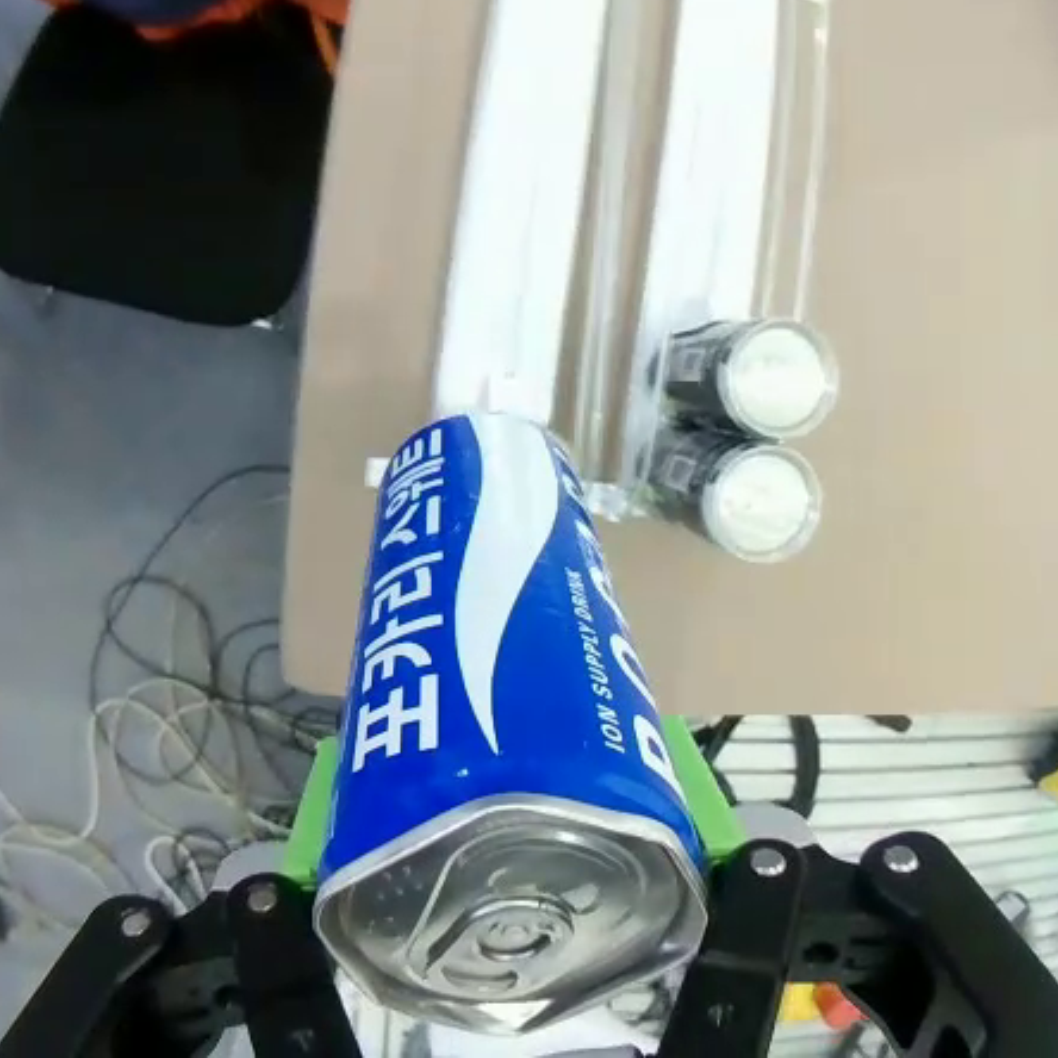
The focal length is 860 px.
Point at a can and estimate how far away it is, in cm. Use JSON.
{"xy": [763, 377], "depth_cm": 36.9}
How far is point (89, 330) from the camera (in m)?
1.341
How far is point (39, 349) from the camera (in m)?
1.337
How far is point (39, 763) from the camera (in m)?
1.435
